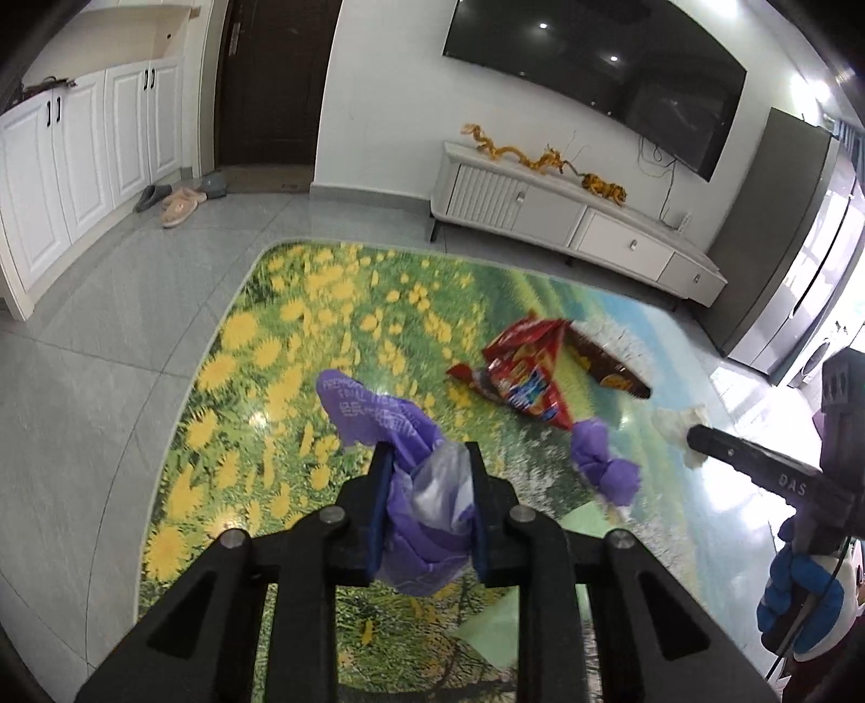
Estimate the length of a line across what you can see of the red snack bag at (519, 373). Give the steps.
Physical span ≈ 6.4 cm
Edges: (507, 404), (542, 319)
Span in pixels = √((542 − 507)² + (404 − 319)²) = 92 px
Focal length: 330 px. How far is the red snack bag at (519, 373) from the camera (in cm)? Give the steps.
Depth = focal length × physical span ÷ span in pixels = 330 × 6.4 ÷ 92 = 23.0 cm
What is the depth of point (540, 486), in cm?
19.9
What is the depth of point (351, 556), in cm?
6.5
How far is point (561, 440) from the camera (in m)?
0.227
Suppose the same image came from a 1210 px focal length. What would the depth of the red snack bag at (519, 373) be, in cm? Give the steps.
Depth = focal length × physical span ÷ span in pixels = 1210 × 6.4 ÷ 92 = 84.2 cm
